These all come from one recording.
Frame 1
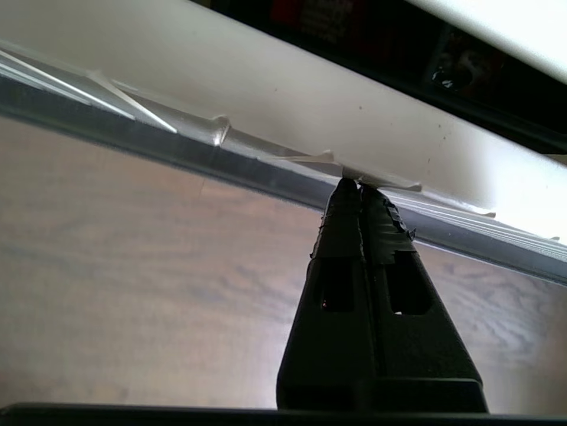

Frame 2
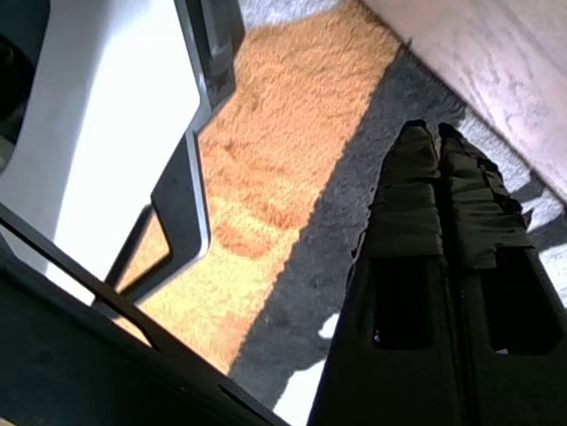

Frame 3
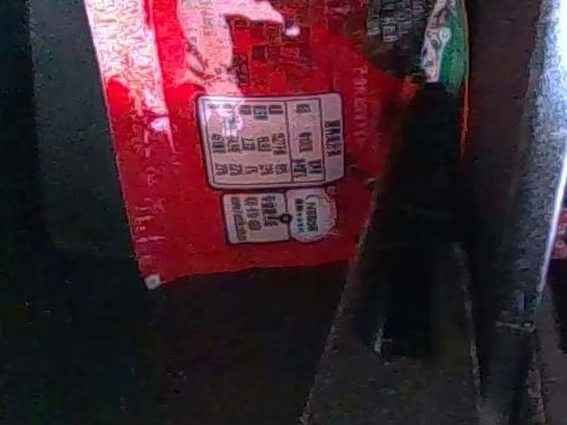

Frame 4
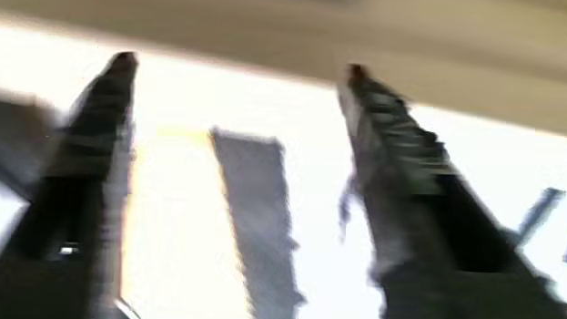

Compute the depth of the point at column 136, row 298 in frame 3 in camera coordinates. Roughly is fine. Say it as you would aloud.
Twenty inches
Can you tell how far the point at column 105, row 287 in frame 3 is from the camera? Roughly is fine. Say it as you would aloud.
Twenty inches
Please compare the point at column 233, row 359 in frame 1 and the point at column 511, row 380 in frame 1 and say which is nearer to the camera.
The point at column 233, row 359 in frame 1
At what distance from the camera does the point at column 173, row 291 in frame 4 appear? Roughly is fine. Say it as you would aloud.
Thirty-three inches
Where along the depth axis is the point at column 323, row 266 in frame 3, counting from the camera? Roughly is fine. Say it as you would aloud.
Twenty inches
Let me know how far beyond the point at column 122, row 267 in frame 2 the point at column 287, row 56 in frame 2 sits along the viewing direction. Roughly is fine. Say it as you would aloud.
Four inches
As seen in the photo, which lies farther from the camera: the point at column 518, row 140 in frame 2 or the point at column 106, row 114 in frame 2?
The point at column 518, row 140 in frame 2
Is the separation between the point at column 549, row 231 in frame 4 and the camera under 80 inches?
Yes
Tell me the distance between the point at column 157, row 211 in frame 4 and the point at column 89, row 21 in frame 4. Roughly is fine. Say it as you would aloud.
Twenty-three inches
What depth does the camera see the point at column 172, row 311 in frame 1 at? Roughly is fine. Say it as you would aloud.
Twenty inches
